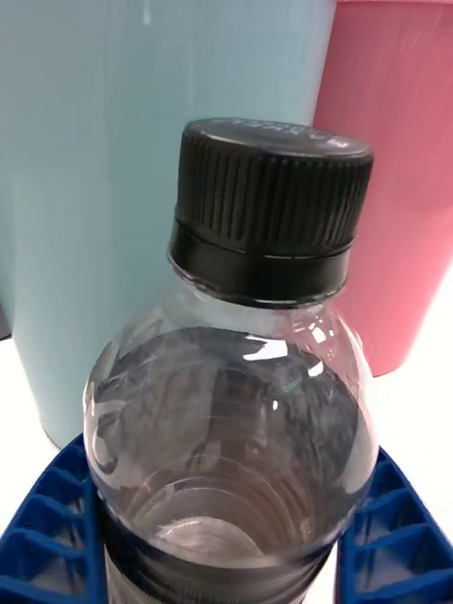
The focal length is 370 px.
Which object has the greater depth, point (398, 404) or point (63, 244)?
Ranking point (398, 404) and point (63, 244) by depth, the farther comes out as point (398, 404).
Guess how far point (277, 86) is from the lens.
Looking through the camera, point (277, 86) is about 115 mm away.
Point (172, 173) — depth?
The camera is separated from point (172, 173) by 113 mm.
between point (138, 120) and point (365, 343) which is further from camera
Comparing point (138, 120) with point (365, 343), the object at greater depth is point (365, 343).
